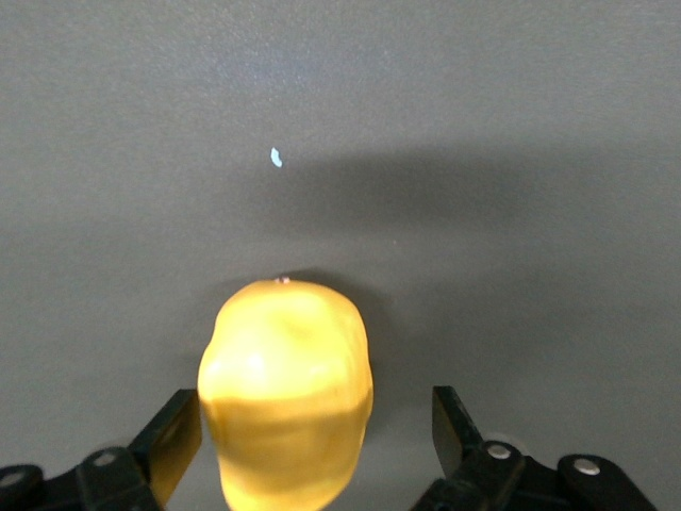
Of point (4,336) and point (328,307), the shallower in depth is point (328,307).
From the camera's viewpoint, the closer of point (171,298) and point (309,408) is point (309,408).
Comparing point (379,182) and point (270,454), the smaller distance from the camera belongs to point (270,454).
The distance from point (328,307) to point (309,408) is 3 cm.
